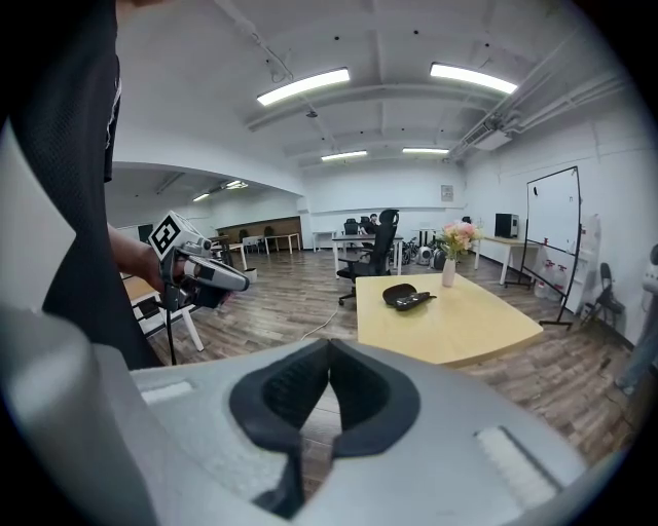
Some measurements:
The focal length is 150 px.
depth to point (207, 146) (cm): 194.6
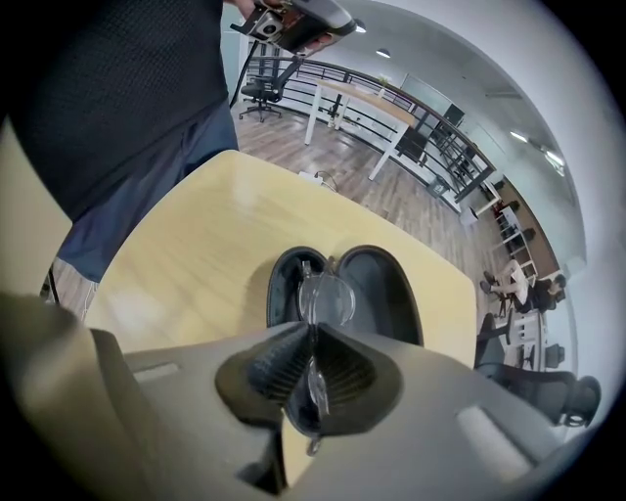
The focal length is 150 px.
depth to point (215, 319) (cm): 12.5
